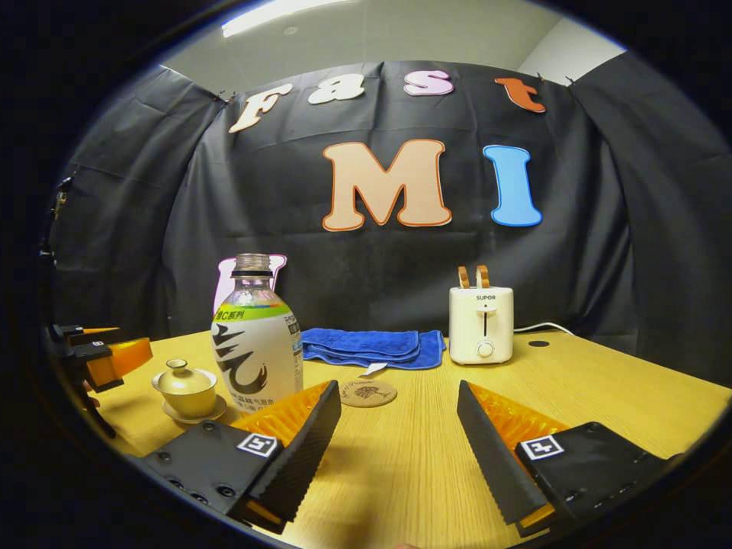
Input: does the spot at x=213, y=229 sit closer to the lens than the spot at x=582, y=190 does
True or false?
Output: false
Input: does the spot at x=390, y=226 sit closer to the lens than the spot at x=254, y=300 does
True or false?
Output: false
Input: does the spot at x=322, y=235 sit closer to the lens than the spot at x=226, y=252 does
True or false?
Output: true
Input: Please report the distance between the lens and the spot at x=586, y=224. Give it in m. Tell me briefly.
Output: 0.490 metres.
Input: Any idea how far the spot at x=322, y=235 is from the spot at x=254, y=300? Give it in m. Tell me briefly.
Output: That's roughly 0.622 metres.
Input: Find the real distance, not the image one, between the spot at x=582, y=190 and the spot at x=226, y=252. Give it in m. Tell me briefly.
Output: Just about 1.291 metres.
